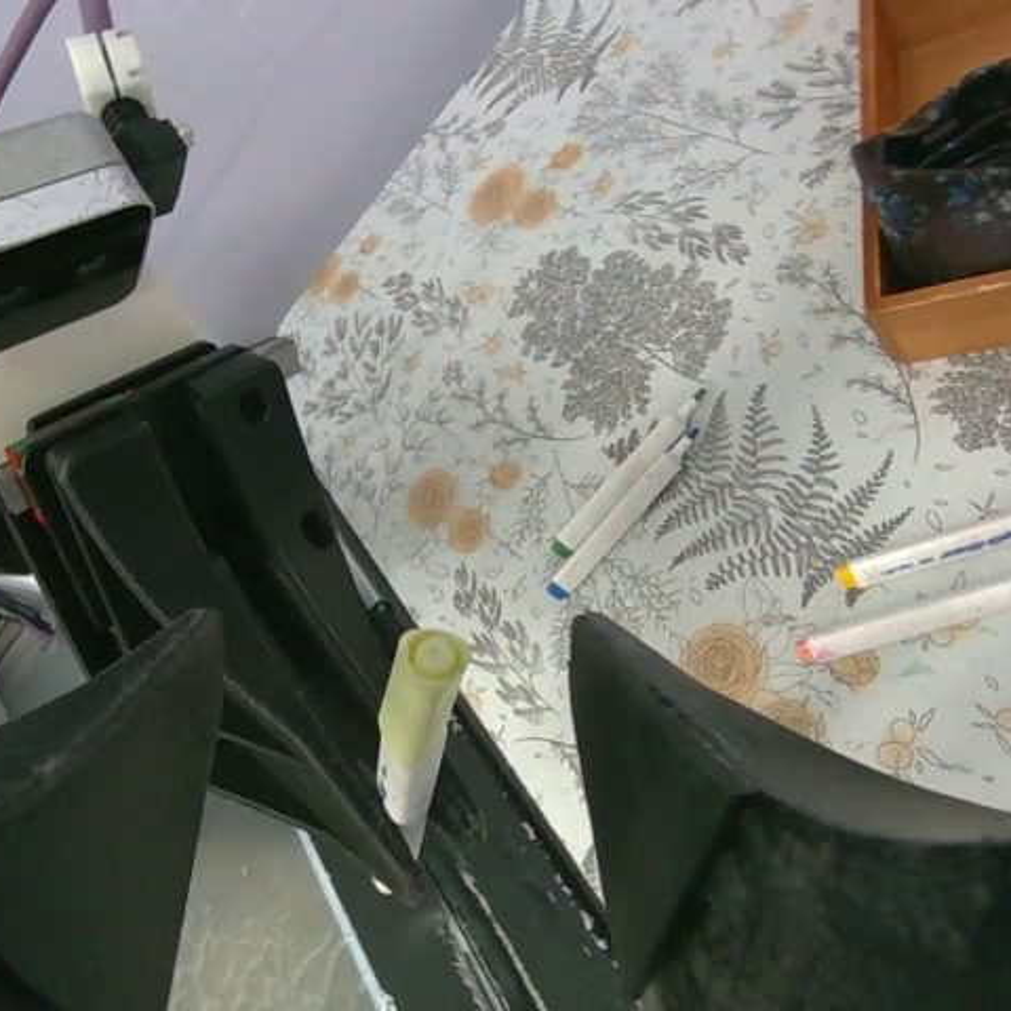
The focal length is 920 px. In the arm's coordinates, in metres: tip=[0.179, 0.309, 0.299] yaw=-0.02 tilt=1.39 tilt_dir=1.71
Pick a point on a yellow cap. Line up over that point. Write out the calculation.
Yellow cap: at (432, 658)
Spot straight below the gripper: (897, 815)
Error right in the image ~ 0.001 m
Error up in the image ~ -0.004 m
Image right, in the arm's axes = (cos(yaw), sin(yaw)) = (cos(-0.02), sin(-0.02)) = (1.000, -0.020)
Image up, in the arm's axes = (-sin(yaw), cos(yaw)) = (0.020, 1.000)
Move = error right * image right + error up * image up = 0.001 * (1.000, -0.020) + (-0.004) * (0.020, 1.000) = (0.001, -0.004) m
Goal = tip + move = (0.179, 0.309) + (0.001, -0.004) = (0.180, 0.305) m
Length of the move = sqrt(0.001**2 + (-0.004)**2) = 0.004 m
Lined up before the move (within 0.02 m)? 0.004 < 0.02, so yes
